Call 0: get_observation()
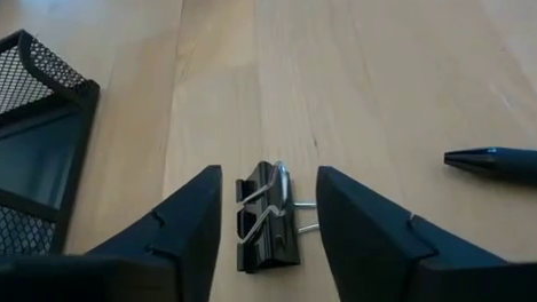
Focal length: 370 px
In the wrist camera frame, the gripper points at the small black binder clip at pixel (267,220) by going down.
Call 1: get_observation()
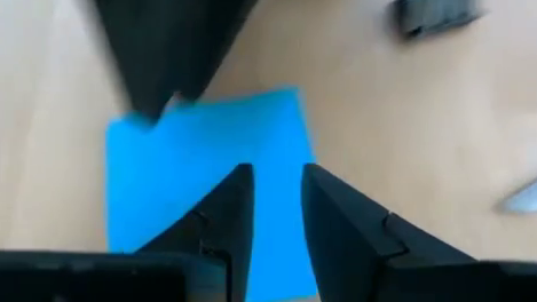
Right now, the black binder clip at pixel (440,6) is one hundred twenty-one millimetres from the gripper tips.
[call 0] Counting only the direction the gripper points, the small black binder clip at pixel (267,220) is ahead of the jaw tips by six millimetres.
